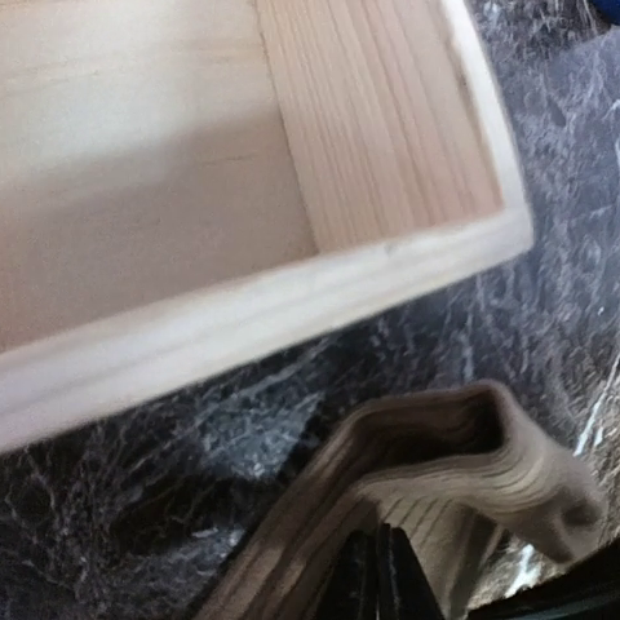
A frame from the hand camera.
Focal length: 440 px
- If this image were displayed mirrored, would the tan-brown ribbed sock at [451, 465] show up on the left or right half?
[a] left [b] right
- a
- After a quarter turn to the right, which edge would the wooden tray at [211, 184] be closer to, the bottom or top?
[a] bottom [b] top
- b
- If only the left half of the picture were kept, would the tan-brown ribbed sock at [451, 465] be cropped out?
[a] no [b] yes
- b
